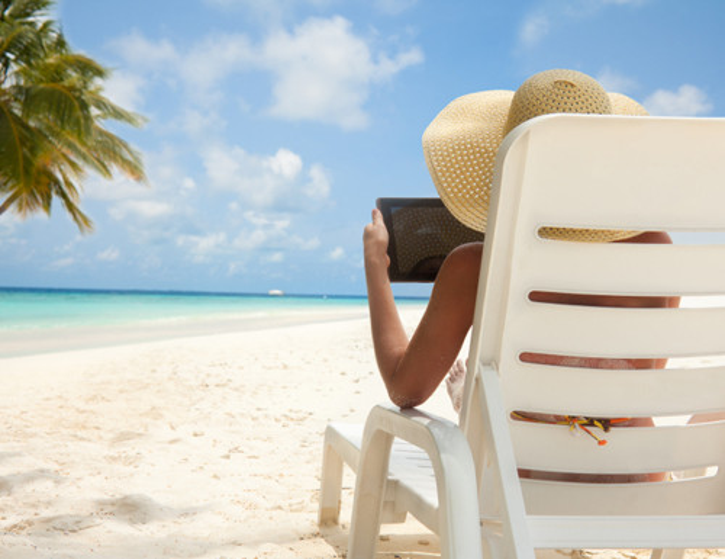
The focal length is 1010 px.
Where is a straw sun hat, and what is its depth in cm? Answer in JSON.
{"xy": [487, 128], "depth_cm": 172.6}
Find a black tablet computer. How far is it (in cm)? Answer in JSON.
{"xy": [421, 235], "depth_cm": 215.3}
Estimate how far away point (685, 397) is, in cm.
158.9
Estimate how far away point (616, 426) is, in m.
1.638
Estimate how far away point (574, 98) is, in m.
1.552
